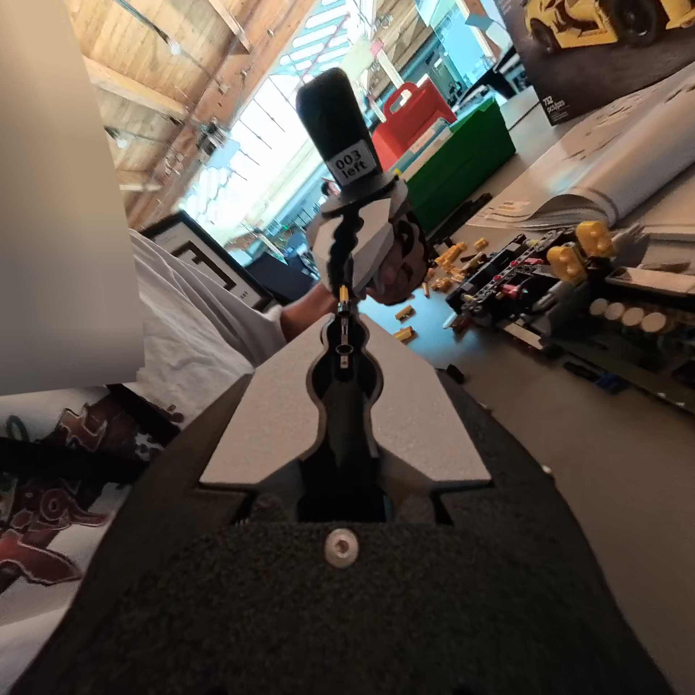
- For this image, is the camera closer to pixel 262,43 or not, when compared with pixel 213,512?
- no
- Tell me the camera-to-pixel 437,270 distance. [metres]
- 0.41 m
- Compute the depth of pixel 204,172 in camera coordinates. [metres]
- 4.67 m
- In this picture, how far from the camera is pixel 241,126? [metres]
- 4.93 m
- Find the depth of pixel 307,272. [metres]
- 4.69 m
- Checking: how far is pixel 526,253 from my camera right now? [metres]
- 0.23 m
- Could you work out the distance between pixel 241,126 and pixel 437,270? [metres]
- 6.11 m
